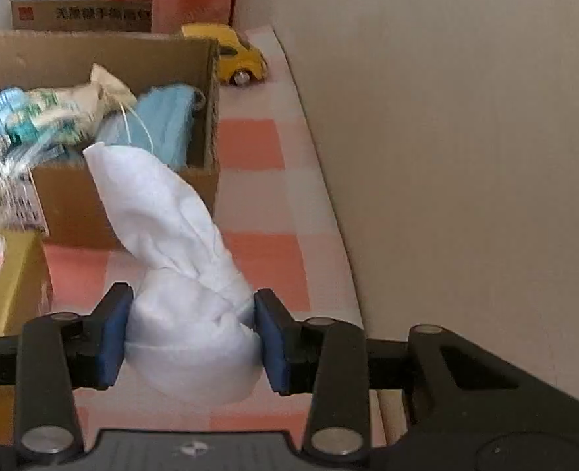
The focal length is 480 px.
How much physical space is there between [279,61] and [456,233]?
317 mm

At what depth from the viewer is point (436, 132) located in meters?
0.206

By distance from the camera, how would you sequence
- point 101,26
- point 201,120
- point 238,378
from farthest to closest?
point 101,26 > point 201,120 > point 238,378

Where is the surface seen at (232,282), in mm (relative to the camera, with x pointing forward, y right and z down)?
(134, -15, 13)

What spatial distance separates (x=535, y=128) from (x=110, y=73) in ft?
0.820

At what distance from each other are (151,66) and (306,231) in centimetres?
15.4

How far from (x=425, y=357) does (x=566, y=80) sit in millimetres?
99

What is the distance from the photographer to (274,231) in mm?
299

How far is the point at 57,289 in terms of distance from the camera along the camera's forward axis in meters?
0.240

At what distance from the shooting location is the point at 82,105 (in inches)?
9.19

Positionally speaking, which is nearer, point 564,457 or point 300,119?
point 564,457

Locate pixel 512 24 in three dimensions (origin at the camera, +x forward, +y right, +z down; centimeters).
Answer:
(14.9, 8.2, -7.0)

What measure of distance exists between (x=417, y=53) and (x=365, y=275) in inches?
4.86

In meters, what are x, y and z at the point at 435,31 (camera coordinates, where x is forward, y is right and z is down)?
(0.200, 0.069, -0.088)

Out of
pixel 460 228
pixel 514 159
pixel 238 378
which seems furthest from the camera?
pixel 460 228

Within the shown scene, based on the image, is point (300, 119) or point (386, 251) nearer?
point (386, 251)

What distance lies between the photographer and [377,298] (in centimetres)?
25.8

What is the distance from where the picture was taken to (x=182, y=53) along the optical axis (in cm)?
31.1

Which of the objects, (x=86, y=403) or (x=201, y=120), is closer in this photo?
(x=86, y=403)

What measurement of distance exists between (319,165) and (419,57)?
0.146m

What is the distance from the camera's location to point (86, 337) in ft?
0.308

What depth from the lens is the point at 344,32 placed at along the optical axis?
12.21 inches

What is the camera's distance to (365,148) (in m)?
0.282
